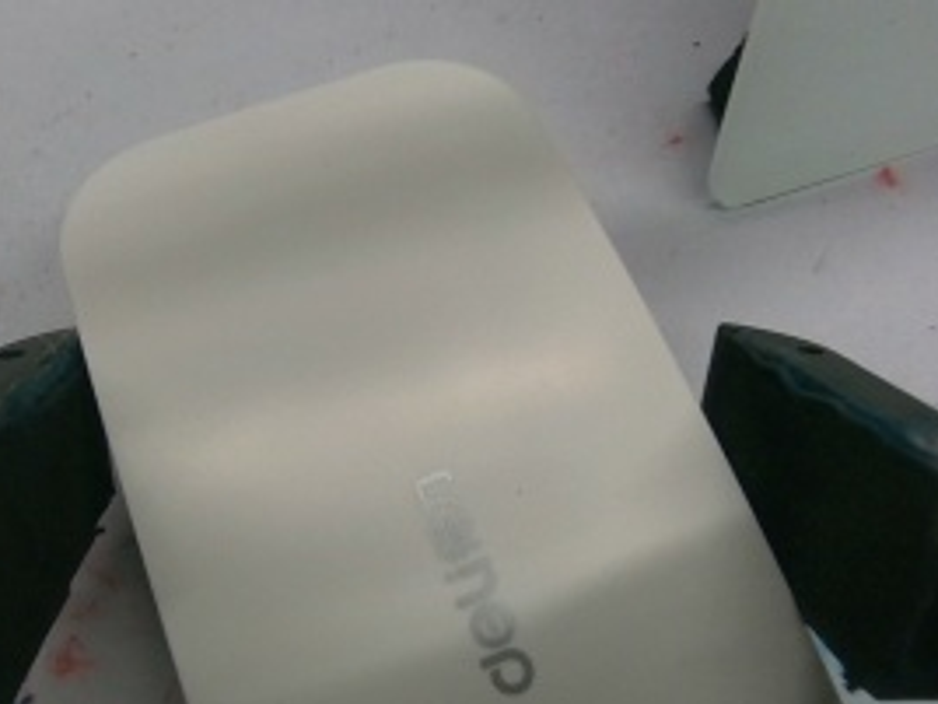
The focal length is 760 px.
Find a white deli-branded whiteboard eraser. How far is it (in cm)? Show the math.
Position in the image: (491, 649)
Opposite edges: (160, 603), (703, 430)
Apparent size = sqrt((703 - 160)**2 + (603 - 430)**2) = 570 px
Real size ~ 5.8 cm
Distance = focal length * real size / apparent size = 760 * 5.8 / 570 = 7.7 cm
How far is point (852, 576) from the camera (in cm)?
7.3
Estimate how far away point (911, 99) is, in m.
0.11
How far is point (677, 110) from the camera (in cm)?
12.1
